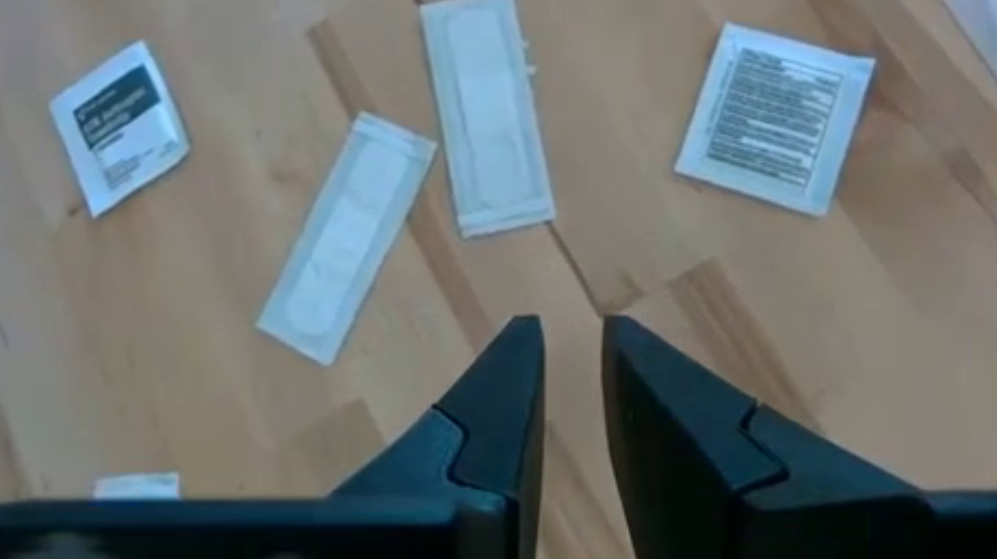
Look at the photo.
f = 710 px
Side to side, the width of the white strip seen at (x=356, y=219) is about 33 mm.
